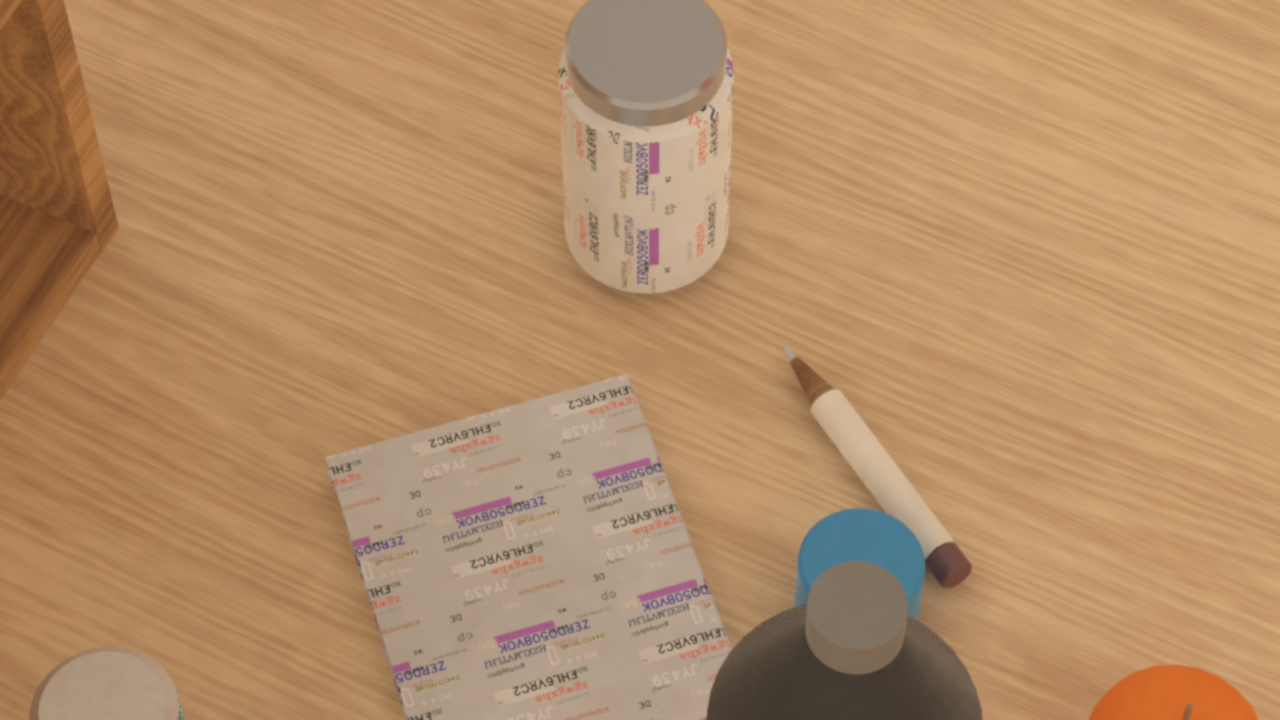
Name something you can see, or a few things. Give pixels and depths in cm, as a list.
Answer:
- marker [881,474]: 133.8 cm

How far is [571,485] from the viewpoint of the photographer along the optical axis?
4.393ft

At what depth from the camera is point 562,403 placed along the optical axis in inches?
53.55

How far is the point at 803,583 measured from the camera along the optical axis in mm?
1284

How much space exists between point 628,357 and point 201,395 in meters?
0.18

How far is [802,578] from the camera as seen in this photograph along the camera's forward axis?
1285 millimetres

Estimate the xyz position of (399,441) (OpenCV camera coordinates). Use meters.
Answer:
(-0.100, 0.034, 1.351)

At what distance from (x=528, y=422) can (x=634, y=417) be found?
44 mm

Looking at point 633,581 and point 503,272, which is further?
point 503,272

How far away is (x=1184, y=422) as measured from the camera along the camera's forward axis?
53.88 inches

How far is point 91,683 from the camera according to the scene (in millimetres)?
1155

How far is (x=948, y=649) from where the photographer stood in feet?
3.42

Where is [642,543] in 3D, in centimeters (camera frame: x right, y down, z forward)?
(0.1, 7.5, 132.4)

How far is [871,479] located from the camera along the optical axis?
1.34 metres

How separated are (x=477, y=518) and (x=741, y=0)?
0.989ft

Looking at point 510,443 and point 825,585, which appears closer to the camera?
point 825,585

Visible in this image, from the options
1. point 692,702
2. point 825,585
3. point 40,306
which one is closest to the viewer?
point 825,585

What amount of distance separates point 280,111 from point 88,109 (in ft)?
0.42
